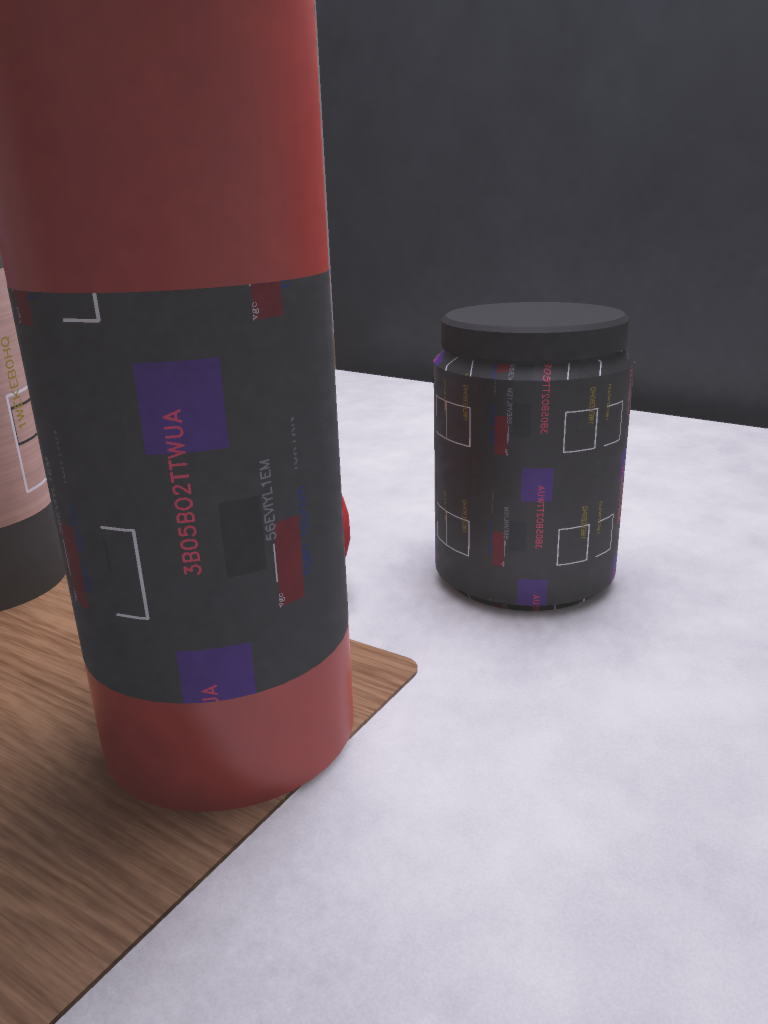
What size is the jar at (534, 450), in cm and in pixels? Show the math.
Actual span: about 14.0 cm
Edge pixels: (534, 302), (534, 610)
Apparent span = 610 - 302 = 308 px
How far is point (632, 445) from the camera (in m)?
0.576
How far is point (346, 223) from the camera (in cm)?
83.9
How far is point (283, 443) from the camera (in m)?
0.210
